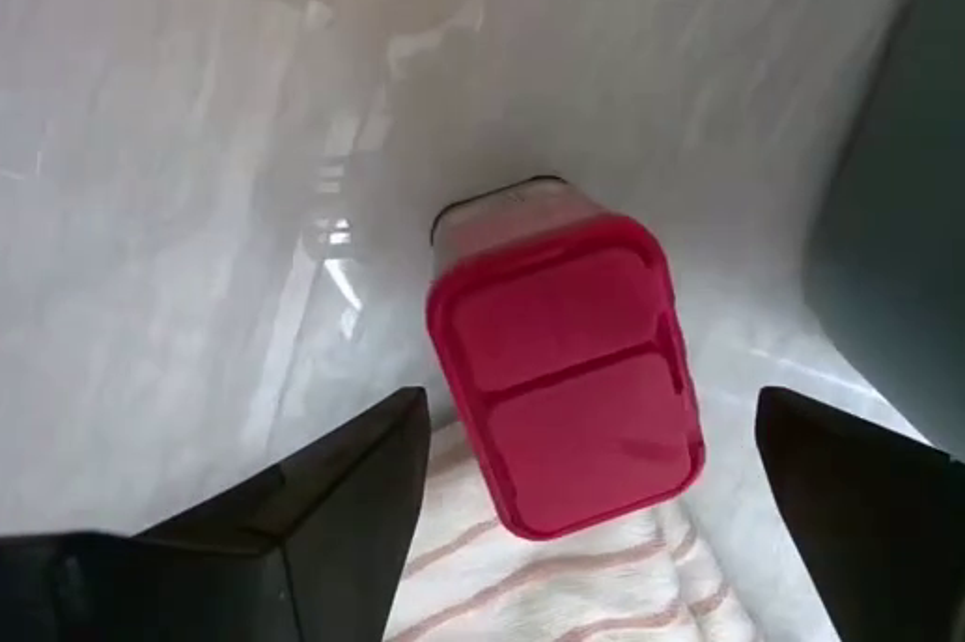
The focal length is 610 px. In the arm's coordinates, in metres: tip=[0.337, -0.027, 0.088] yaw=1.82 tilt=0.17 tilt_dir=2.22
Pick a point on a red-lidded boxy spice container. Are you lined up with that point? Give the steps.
Red-lidded boxy spice container: at (566, 374)
Where the gripper would land: (592, 395)
Offset right in the image ≈ -0.005 m
Offset up in the image ≈ 0.004 m
Image right, in the arm's axes = (cos(yaw), sin(yaw)) = (cos(1.82), sin(1.82)) = (-0.247, 0.969)
Image up, in the arm's axes = (-sin(yaw), cos(yaw)) = (-0.969, -0.247)
Move = offset right · image right + offset up · image up = -0.005 · (-0.247, 0.969) + 0.004 · (-0.969, -0.247) = (-0.003, -0.006) m
Goal = tip + move = (0.337, -0.027) + (-0.003, -0.006) = (0.334, -0.033) m
Length of the move = √((-0.003)² + (-0.006)²) = 0.007 m
Lined up (within 0.02 m)? 0.007 < 0.02, so yes
